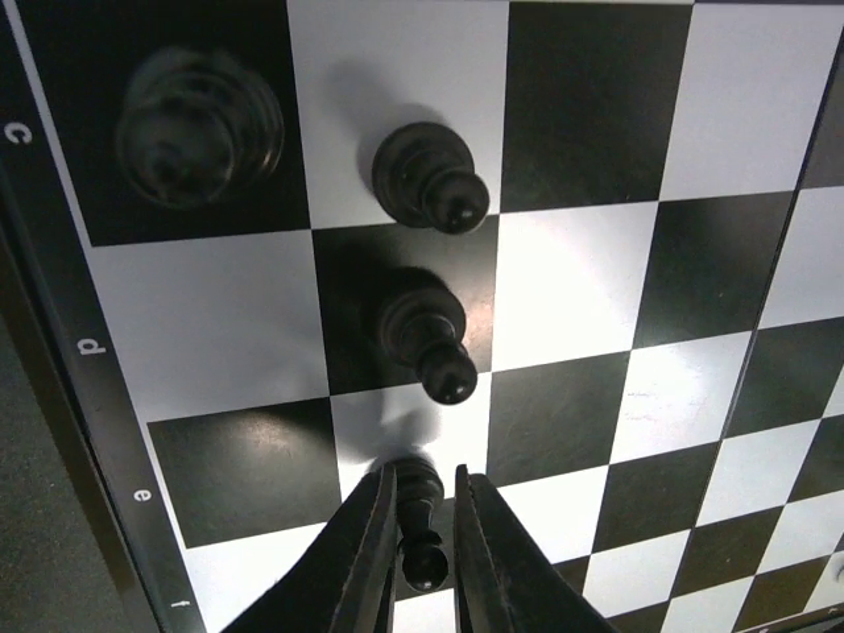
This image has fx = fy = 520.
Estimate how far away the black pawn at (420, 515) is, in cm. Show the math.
Actual size ≈ 2.6 cm
Edge pixels: (417, 456), (425, 590)
Size in the image = sqrt((425 - 417)^2 + (590 - 456)^2) = 134 px
Distance from the camera = focal length * actual size / size in the image = 520 * 2.6 / 134 = 10.1 cm
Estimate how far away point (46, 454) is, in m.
0.10
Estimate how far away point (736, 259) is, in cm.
10.5
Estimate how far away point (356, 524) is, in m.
0.07
